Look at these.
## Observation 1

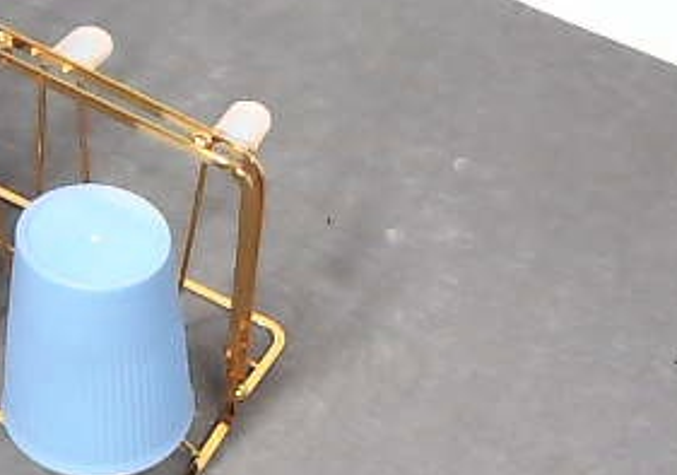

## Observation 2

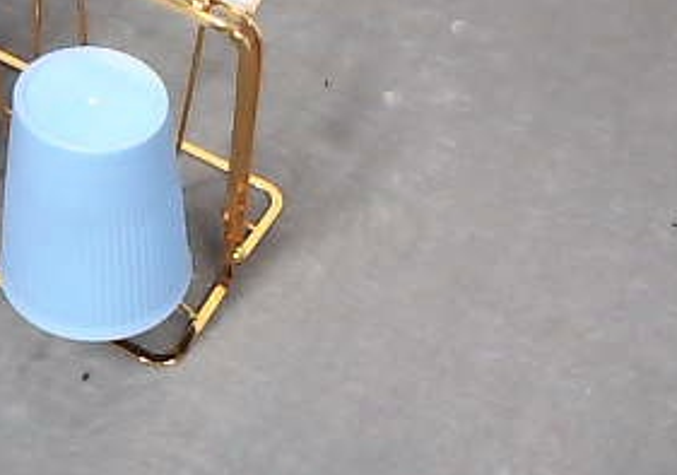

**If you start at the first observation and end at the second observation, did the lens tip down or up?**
down

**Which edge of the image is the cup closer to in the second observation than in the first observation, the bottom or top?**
top

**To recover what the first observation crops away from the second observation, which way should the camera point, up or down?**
down

